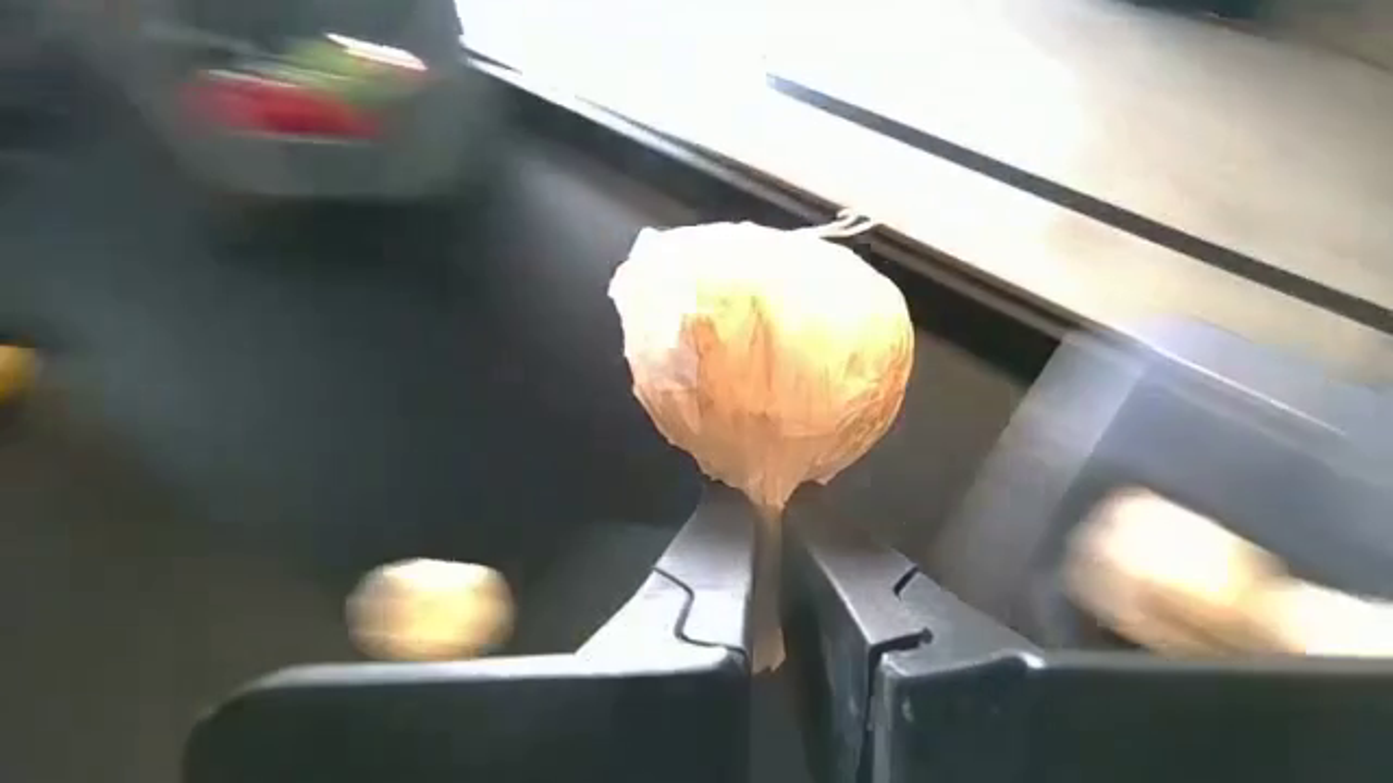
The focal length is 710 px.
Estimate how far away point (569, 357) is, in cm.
33.2
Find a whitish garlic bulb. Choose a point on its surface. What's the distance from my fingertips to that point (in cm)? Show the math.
Where the fingertips would meet: pixel (778, 515), depth ~ 10.9 cm
Whitish garlic bulb: pixel (427, 605), depth ~ 23.8 cm
Forward = object depth - fingertip depth = 23.8 - 10.9 = 12.9 cm
Right of the fingertips ~ -10.5 cm
Down from the fingertips ~ 5.3 cm
Straight-line distance = sqrt(forward**2 + right**2 + down**2) = sqrt(12.9**2 + (-10.5)**2 + 5.3**2) = 17.5 cm
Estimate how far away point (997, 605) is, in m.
0.25
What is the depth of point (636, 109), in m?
0.42
